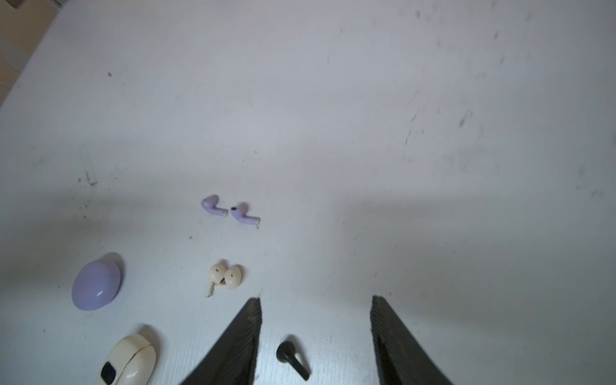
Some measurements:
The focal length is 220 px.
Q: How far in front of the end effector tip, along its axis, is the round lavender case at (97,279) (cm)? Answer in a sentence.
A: The fingertips would come level with the round lavender case at (97,279) after a forward move of 10.7 cm.
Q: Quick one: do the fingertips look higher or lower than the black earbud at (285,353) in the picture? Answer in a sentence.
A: In the picture, the fingertips appear higher than the black earbud at (285,353).
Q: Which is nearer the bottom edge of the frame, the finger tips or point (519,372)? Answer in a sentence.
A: Point (519,372) is nearer the bottom of the frame than the finger tips.
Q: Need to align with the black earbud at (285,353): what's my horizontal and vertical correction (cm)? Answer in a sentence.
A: Centering the claw on the black earbud at (285,353) means moving it 2.4 cm to the left and 11.2 cm down.
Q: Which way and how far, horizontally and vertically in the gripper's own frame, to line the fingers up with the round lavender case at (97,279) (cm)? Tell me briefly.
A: Move 23.3 cm to the left and 10.1 cm down.
